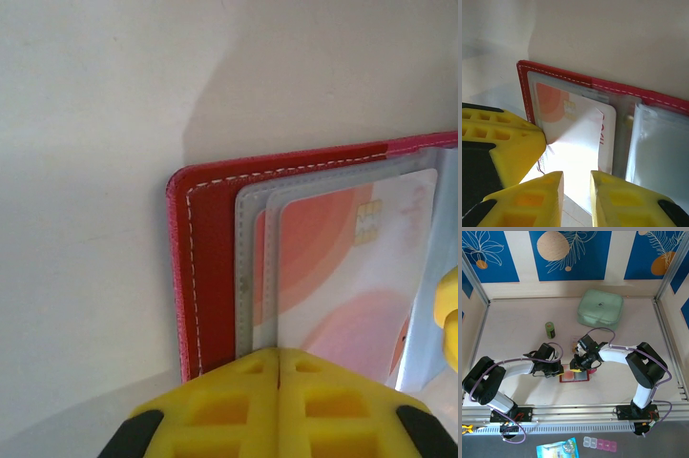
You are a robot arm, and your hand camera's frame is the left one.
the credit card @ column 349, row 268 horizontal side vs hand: right
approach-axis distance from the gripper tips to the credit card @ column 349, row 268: 0.5 in
